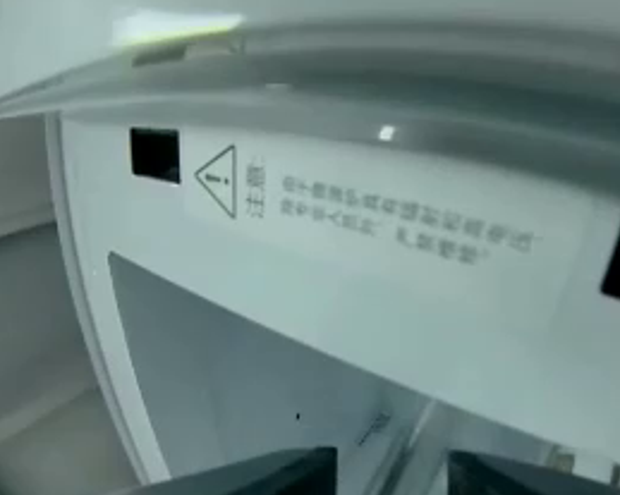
> How far back from the lens is point 247,216 (mm)?
62 mm
> Which has the larger depth value, point 168,180 or point 178,450?
point 178,450
> Estimate how far from the lens point 209,462 is. Measure in mm.
161 mm
> Quick one: point 180,269 nearer the lens than point 231,319? (Y/N)
Y
> What is the distance between the camera and point 132,434 (mm)?
155 mm
> Any idea how far point 209,462 is from point 178,450 (mm)?
23 mm
